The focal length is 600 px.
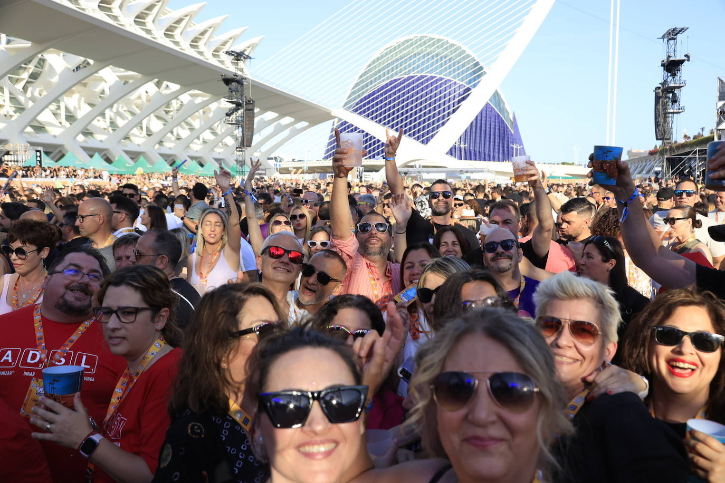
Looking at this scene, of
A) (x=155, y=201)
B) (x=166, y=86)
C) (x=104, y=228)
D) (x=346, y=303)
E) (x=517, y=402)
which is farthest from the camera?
(x=166, y=86)

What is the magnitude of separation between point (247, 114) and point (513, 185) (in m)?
13.8

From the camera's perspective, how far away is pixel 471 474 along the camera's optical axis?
1397 millimetres

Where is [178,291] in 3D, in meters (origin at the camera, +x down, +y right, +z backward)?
(0.31, -1.12, -3.64)

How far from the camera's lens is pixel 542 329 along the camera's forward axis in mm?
2184

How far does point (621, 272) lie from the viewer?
11.7ft

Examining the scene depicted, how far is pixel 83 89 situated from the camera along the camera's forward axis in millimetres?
54500

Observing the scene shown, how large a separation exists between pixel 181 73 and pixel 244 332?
42849mm

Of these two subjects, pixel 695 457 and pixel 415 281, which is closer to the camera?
pixel 695 457

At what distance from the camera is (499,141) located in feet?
251

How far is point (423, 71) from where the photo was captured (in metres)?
69.5

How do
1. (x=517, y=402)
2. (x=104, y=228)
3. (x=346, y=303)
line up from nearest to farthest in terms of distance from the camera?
(x=517, y=402) → (x=346, y=303) → (x=104, y=228)

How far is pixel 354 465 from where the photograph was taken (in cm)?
157

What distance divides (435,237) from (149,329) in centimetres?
274

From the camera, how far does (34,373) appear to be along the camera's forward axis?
2.77 m

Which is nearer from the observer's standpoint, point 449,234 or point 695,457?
point 695,457

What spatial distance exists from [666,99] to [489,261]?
3651 centimetres

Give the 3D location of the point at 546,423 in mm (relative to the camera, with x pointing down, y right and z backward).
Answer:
(442, 449, -1462)

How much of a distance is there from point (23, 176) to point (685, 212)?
83.9 feet

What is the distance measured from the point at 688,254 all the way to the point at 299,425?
144 inches

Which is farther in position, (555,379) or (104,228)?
(104,228)

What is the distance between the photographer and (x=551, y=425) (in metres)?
1.48

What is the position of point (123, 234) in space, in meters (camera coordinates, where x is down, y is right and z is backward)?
(-0.06, -1.85, -4.66)
